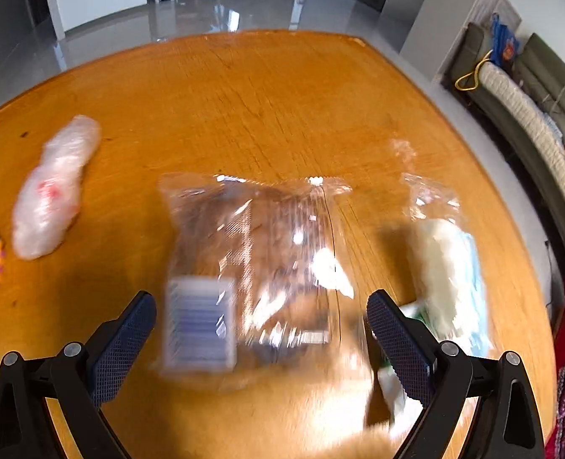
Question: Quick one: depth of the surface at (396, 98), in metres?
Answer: 0.29 metres

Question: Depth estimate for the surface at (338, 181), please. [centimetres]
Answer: 21 centimetres

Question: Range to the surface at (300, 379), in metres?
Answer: 0.14 metres

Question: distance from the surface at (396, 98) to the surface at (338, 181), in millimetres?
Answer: 186 millimetres

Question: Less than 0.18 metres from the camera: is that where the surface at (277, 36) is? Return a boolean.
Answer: false

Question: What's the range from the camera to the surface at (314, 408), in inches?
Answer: 5 inches

